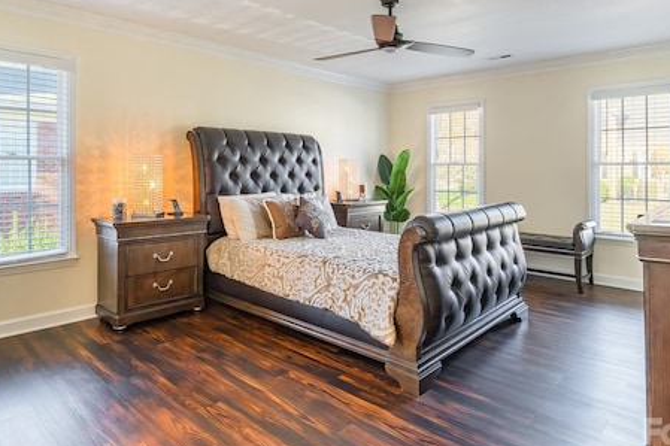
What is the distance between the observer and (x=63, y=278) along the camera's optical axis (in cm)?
369

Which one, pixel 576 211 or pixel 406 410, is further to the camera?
pixel 576 211

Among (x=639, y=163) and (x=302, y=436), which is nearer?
(x=302, y=436)

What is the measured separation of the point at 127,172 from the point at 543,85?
487 centimetres

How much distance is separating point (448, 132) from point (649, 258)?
466cm

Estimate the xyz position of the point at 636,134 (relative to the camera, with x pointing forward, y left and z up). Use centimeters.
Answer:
(489, -332, 99)

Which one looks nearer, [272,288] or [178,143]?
[272,288]

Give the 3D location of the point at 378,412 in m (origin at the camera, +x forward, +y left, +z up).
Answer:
(2.46, -0.23, -1.01)

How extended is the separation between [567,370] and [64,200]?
13.2ft

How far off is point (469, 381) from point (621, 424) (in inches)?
30.5

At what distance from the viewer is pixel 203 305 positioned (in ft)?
13.4

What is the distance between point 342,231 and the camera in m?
4.51

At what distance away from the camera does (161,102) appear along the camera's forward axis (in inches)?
163

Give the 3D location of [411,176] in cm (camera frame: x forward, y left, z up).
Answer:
(671, -115, 73)

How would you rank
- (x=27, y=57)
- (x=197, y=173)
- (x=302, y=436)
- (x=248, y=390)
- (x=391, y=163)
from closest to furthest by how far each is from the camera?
(x=302, y=436) → (x=248, y=390) → (x=27, y=57) → (x=197, y=173) → (x=391, y=163)

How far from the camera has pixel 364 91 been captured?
6.40m

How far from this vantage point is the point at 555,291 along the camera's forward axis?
4.85 metres

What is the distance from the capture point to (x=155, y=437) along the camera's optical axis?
219 cm

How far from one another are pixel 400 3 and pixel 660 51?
3.15m

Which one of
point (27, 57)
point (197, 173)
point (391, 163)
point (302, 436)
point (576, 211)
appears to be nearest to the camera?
point (302, 436)

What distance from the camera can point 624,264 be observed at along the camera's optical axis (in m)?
5.01

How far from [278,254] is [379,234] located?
1.20 meters

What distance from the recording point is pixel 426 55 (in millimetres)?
4943
